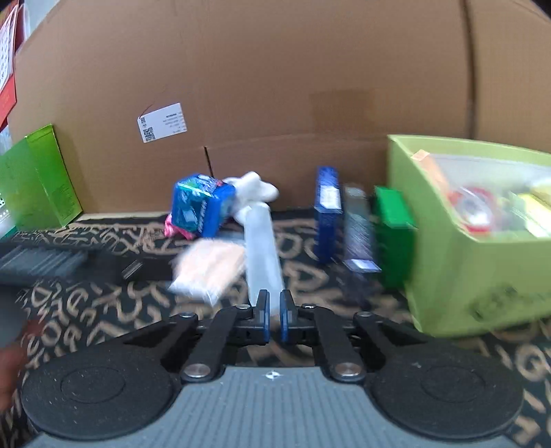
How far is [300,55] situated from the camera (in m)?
0.23

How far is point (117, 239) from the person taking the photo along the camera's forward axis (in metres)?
0.32

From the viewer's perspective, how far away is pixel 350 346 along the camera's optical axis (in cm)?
6.7

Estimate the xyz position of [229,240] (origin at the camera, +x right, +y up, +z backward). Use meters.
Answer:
(-0.050, -0.007, -0.281)

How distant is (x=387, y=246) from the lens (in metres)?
0.17

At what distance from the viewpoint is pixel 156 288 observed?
0.742 feet

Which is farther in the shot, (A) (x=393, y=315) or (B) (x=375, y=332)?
(A) (x=393, y=315)

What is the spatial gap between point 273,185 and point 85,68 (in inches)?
14.94

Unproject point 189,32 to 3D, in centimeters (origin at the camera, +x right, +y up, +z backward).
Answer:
(-10.4, 24.5, -22.8)

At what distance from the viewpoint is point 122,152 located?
0.34 m

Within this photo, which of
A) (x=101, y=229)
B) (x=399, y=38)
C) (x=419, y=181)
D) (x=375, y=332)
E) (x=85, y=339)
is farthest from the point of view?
(x=101, y=229)

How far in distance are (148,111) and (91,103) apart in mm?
135

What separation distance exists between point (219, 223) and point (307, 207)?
0.378 feet

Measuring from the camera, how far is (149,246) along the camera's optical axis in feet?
0.97

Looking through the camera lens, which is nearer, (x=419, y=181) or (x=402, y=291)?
(x=419, y=181)

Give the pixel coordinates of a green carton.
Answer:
(38, 178)

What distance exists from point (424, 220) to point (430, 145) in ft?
0.39

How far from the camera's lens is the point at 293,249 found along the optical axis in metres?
0.26

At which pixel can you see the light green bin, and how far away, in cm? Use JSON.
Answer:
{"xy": [448, 262], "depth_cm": 11.0}
